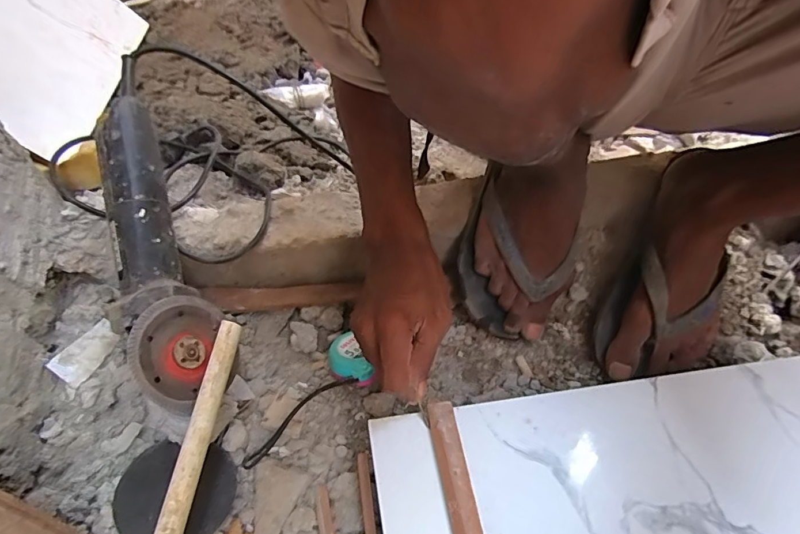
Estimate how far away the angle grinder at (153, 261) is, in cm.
43.0
